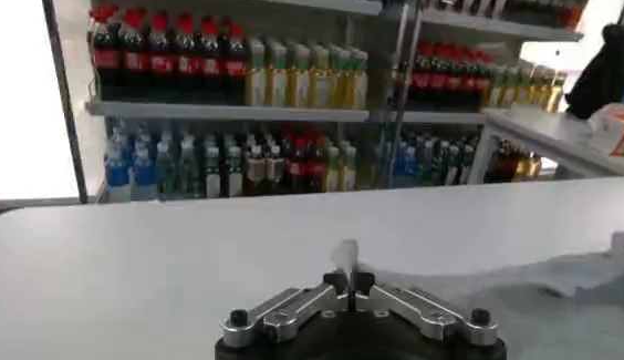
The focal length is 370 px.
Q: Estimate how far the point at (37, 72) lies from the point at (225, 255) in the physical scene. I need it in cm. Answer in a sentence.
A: The distance separating the point at (225, 255) and the point at (37, 72) is roughly 159 centimetres.
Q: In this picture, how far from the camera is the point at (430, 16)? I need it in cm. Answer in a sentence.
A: The distance from the camera to the point at (430, 16) is 126 centimetres.
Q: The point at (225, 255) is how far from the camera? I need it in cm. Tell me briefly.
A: The depth at the point at (225, 255) is 38 centimetres.
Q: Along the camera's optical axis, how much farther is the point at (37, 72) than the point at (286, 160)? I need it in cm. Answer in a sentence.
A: The distance from the camera to the point at (37, 72) minus the distance to the point at (286, 160) comes out to 22 centimetres.
